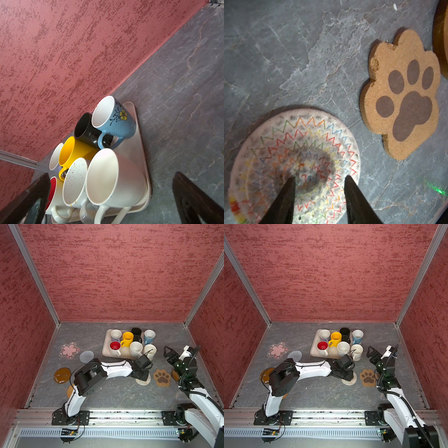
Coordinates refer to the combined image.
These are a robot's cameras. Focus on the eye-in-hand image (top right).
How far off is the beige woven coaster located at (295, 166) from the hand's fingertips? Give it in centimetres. ~2.1 cm.
